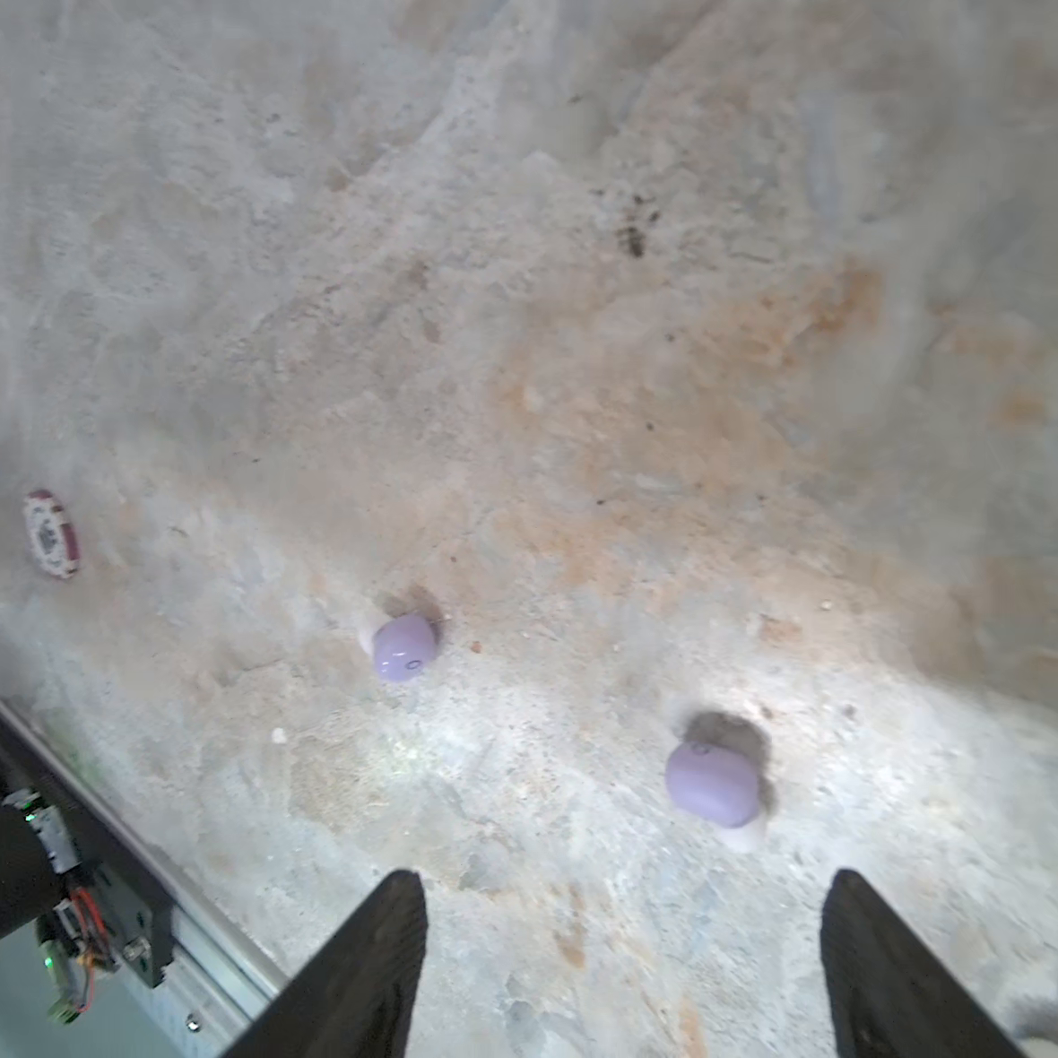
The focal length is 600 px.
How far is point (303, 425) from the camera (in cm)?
18.9
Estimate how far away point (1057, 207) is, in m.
0.095
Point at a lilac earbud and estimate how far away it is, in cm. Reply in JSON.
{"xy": [405, 645], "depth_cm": 17.4}
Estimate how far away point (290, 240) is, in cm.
17.3
